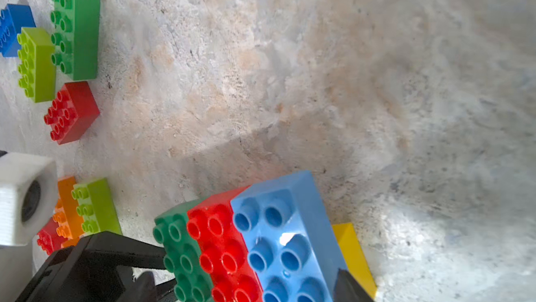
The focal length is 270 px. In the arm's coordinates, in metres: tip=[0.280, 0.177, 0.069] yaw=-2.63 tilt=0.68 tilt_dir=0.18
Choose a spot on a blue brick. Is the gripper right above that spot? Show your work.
Blue brick: at (281, 221)
Spot straight below the gripper: (268, 255)
Gap right in the image ≈ 0.003 m
Gap up in the image ≈ 0.013 m
Image right, in the arm's axes = (cos(yaw), sin(yaw)) = (cos(-2.63), sin(-2.63)) = (-0.872, -0.490)
Image up, in the arm's axes = (-sin(yaw), cos(yaw)) = (0.490, -0.872)
Move = gap right * image right + gap up * image up = 0.003 * (-0.872, -0.490) + 0.013 * (0.490, -0.872) = (0.004, -0.013) m
Target = tip + move = (0.280, 0.177) + (0.004, -0.013) = (0.284, 0.164) m
Length of the move = sqrt(0.004^2 + (-0.013)^2) = 0.014 m
Lined up (within 0.02 m)? 0.014 < 0.02, so yes
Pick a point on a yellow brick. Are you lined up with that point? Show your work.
Yellow brick: at (344, 229)
Spot straight below the gripper: (268, 255)
Gap right in the image ≈ 0.017 m
Gap up in the image ≈ -0.002 m
Image right, in the arm's axes = (cos(yaw), sin(yaw)) = (cos(-2.63), sin(-2.63)) = (-0.872, -0.490)
Image up, in the arm's axes = (-sin(yaw), cos(yaw)) = (0.490, -0.872)
Move = gap right * image right + gap up * image up = 0.017 * (-0.872, -0.490) + (-0.002) * (0.490, -0.872) = (-0.016, -0.007) m
Target = tip + move = (0.280, 0.177) + (-0.016, -0.007) = (0.264, 0.170) m
Length of the move = sqrt((-0.016)^2 + (-0.007)^2) = 0.017 m
Lined up (within 0.02 m)? 0.017 < 0.02, so yes
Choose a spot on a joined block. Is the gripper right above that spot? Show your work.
Joined block: at (37, 68)
Spot straight below the gripper: (268, 255)
Gap right in the image ≈ -0.287 m
Gap up in the image ≈ 0.053 m
Image right, in the arm's axes = (cos(yaw), sin(yaw)) = (cos(-2.63), sin(-2.63)) = (-0.872, -0.490)
Image up, in the arm's axes = (-sin(yaw), cos(yaw)) = (0.490, -0.872)
Move = gap right * image right + gap up * image up = -0.287 * (-0.872, -0.490) + 0.053 * (0.490, -0.872) = (0.276, 0.094) m
Target = tip + move = (0.280, 0.177) + (0.276, 0.094) = (0.556, 0.271) m
Length of the move = sqrt(0.276^2 + 0.094^2) = 0.292 m
Lined up (within 0.02 m)? 0.292 >= 0.02, so no
